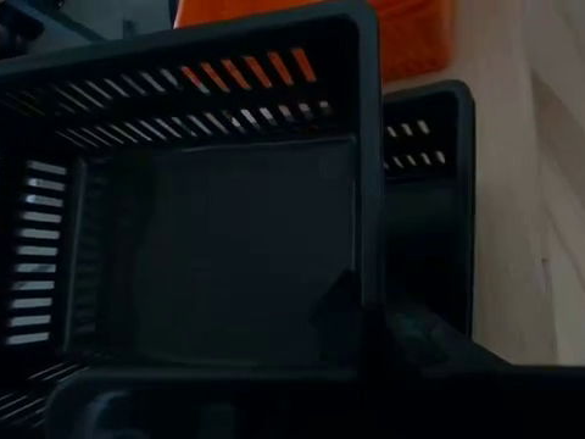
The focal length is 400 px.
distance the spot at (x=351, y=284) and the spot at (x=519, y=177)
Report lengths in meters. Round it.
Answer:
0.11
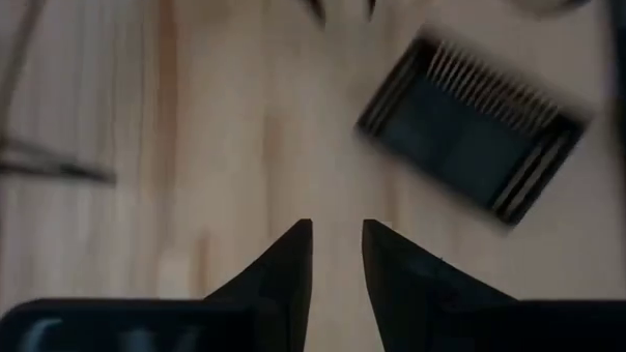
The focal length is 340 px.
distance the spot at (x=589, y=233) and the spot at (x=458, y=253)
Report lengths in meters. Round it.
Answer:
0.12
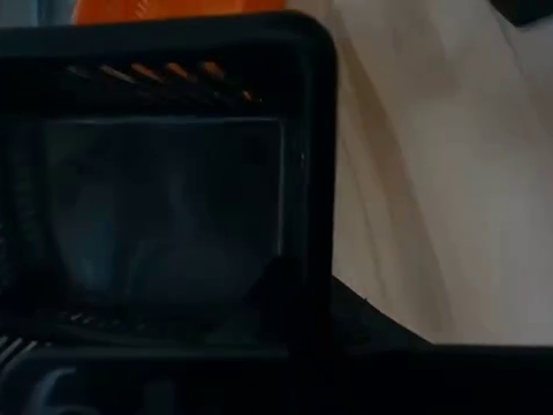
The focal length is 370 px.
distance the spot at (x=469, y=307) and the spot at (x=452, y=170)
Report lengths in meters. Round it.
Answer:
0.12
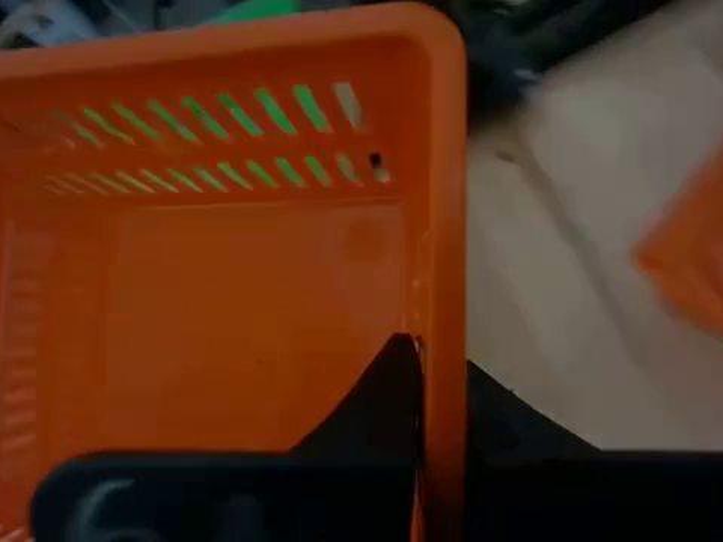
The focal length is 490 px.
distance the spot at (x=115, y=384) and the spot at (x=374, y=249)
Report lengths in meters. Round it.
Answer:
0.10
